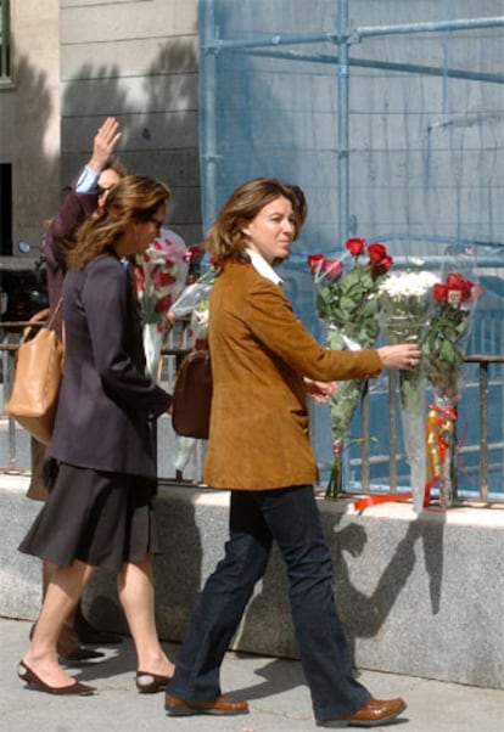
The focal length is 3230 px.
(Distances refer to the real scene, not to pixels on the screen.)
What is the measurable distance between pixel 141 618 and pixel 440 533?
1.05m

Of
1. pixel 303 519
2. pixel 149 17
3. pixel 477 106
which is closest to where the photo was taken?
pixel 303 519

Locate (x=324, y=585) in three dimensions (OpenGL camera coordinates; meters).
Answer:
(0.22, -0.68, -9.98)

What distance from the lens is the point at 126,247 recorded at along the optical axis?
10.8 metres

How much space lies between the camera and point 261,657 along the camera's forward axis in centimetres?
1191

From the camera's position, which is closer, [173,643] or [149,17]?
[173,643]

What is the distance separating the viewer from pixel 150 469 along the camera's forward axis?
1087cm

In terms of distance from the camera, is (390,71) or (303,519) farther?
(390,71)

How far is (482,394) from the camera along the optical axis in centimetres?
1138

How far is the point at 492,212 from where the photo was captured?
15.2 meters

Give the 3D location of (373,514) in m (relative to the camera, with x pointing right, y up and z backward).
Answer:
(0.42, -0.52, -11.27)

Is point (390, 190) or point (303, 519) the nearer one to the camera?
point (303, 519)

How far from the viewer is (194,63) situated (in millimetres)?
41488

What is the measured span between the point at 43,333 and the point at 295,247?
16.7 feet

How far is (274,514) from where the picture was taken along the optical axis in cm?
994

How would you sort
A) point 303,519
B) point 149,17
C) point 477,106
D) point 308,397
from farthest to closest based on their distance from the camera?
point 149,17
point 477,106
point 308,397
point 303,519

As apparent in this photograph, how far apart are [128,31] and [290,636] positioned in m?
30.1

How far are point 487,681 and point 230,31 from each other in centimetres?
617

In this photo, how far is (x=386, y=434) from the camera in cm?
1336

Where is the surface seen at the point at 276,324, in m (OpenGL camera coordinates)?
(0.08, 0.13, -9.75)

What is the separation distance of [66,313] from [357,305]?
1022 mm

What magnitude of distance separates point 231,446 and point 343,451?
8.06ft

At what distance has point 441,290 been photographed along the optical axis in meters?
10.4
